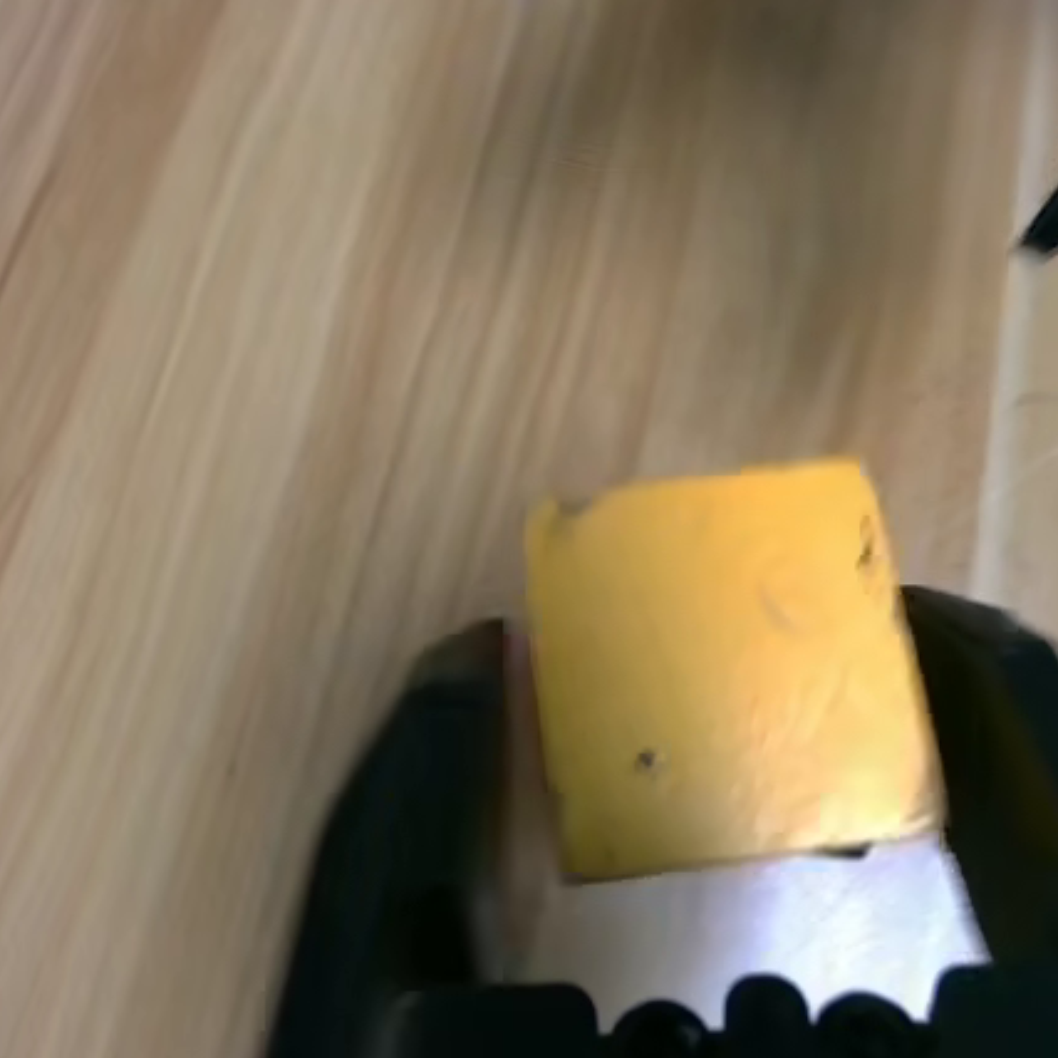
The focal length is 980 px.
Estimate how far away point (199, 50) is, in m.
0.262
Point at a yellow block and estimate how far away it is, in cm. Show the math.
Pixel: (727, 682)
Edges: (702, 478), (753, 857)
Size in pixels = sqrt((753 - 702)**2 + (857 - 478)**2) = 382 px
Physical size ~ 4.1 cm
Depth = focal length * physical size / size in pixels = 980 * 4.1 / 382 = 10.5 cm
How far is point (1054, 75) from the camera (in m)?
0.260
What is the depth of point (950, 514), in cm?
23.1
